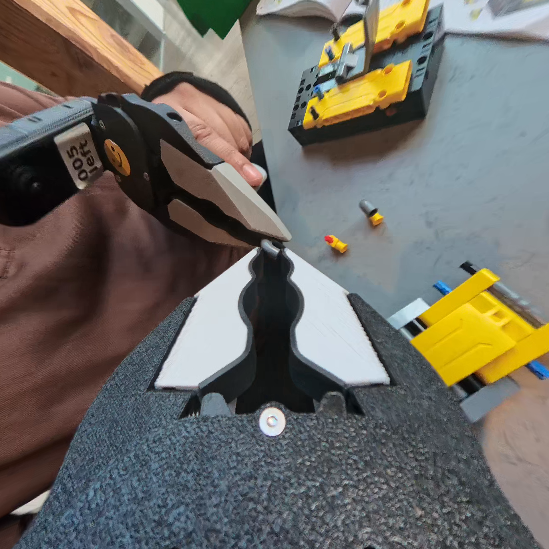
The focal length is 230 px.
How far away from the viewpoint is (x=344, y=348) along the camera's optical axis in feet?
0.24

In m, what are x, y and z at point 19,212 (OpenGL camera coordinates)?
(-0.147, 0.036, -0.133)

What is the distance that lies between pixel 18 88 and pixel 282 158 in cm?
29.6

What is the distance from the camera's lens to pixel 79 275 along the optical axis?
216 mm

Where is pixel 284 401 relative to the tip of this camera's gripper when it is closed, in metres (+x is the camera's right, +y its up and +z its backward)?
(0.011, -0.152, -0.097)

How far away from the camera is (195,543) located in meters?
0.04

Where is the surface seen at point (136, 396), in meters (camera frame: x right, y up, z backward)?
(-0.036, -0.032, -0.060)

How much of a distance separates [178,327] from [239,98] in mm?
2007

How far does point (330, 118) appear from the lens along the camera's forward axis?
6.74 inches

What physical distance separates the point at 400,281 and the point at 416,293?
0.038 feet

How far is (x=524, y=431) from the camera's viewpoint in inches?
4.15

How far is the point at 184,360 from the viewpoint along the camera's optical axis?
0.228 ft

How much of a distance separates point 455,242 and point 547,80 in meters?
0.10

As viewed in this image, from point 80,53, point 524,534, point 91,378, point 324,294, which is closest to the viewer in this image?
point 524,534

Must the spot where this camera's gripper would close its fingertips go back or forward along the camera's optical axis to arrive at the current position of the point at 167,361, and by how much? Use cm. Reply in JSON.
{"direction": "back", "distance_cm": 8.4}

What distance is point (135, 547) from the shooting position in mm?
36

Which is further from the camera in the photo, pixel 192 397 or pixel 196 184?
pixel 196 184

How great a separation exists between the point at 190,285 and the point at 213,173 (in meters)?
0.16

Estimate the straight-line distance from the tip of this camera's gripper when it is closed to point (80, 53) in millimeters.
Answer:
817

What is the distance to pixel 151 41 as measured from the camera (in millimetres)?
3148

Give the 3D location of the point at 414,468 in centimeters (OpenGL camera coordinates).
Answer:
(2.7, -3.8, -4.5)

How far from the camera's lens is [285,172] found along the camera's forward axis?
0.769 ft

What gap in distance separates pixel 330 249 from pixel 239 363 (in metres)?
0.14

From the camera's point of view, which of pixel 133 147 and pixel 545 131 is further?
pixel 133 147

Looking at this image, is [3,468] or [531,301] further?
[3,468]

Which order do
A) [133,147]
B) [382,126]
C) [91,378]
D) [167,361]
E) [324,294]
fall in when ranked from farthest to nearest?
[91,378] → [382,126] → [133,147] → [324,294] → [167,361]

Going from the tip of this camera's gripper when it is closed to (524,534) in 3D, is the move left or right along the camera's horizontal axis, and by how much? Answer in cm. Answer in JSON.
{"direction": "right", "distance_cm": 4.4}
